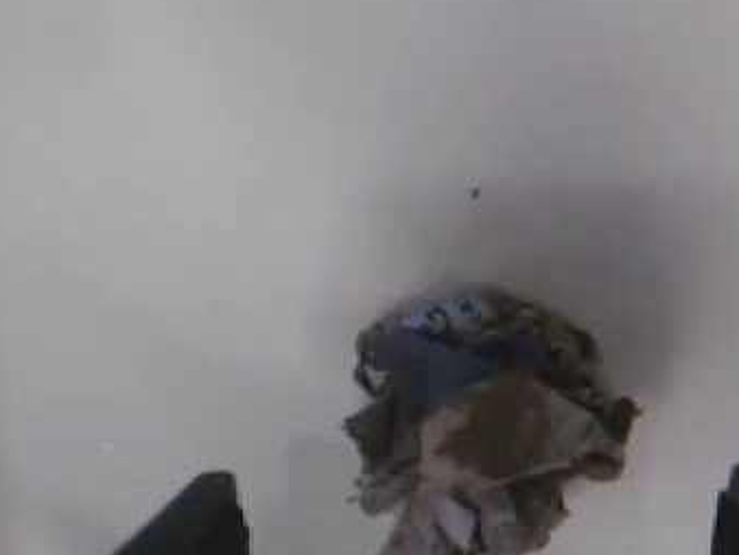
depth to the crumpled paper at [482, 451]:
5 in.
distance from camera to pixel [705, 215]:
5 in.
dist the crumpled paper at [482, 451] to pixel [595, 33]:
2 in.
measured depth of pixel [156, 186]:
6 in.
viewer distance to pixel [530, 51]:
5 in.
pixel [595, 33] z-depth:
5 in.
